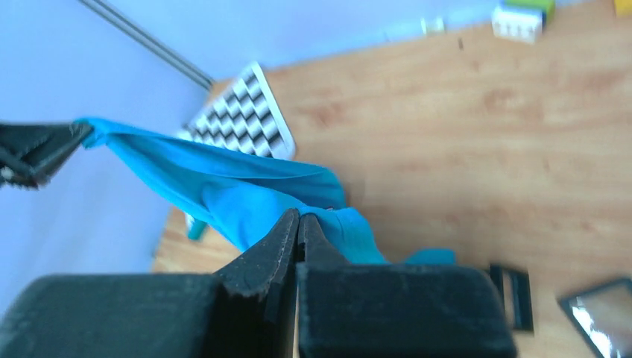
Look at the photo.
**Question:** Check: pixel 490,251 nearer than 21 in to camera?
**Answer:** Yep

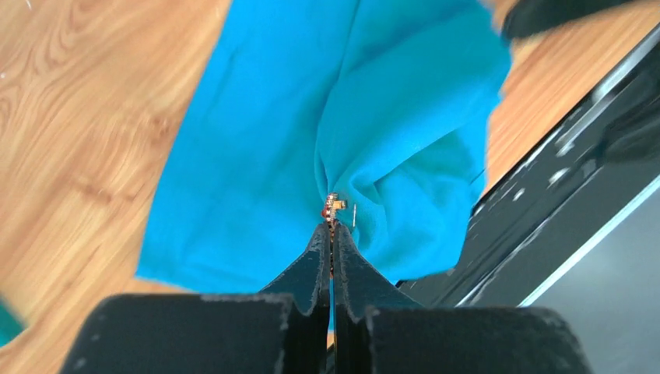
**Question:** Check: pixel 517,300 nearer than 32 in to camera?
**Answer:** Yep

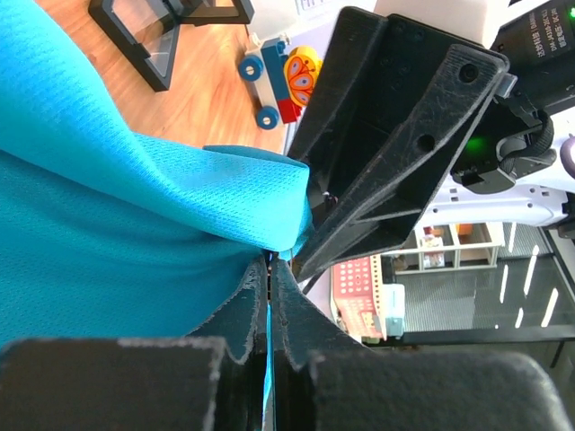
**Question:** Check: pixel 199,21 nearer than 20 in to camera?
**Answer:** Yep

